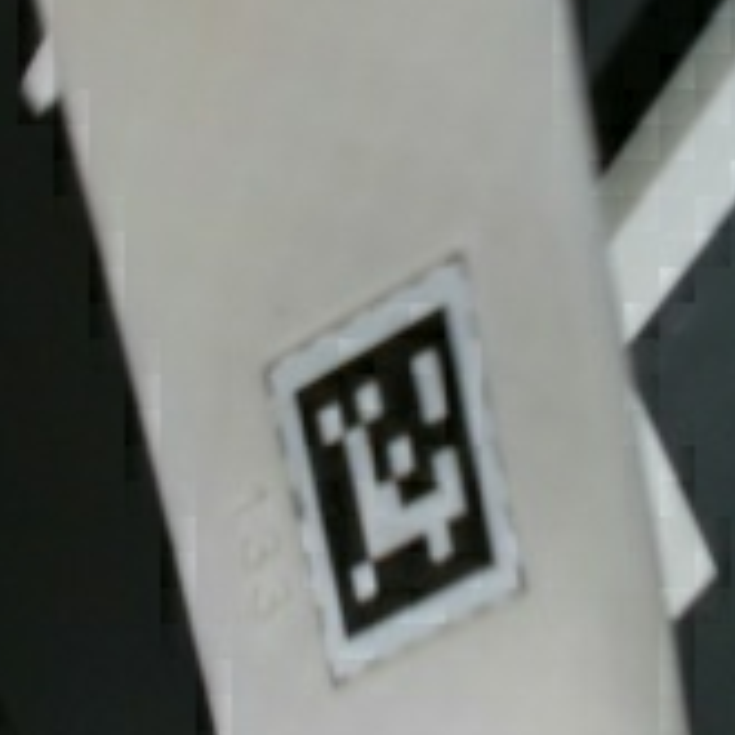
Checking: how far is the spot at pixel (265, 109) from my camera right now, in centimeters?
8.2 cm
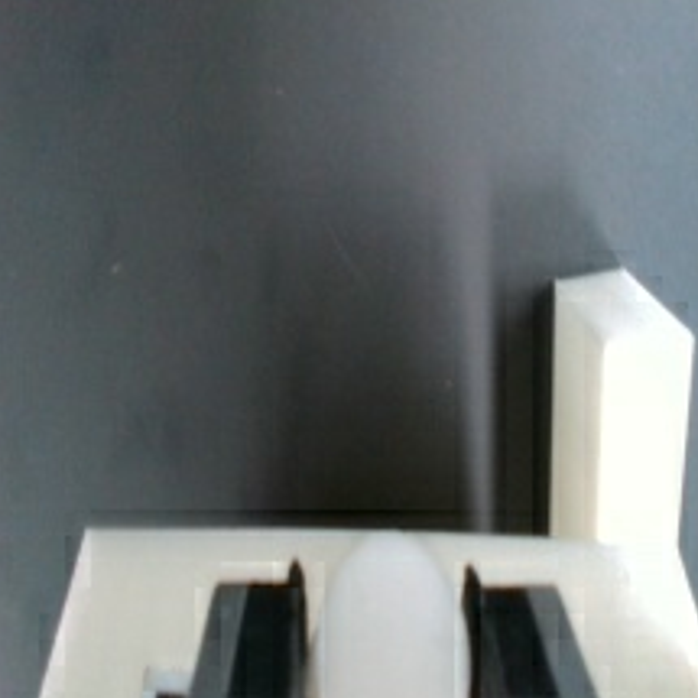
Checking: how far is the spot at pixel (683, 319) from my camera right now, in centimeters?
15.1 cm
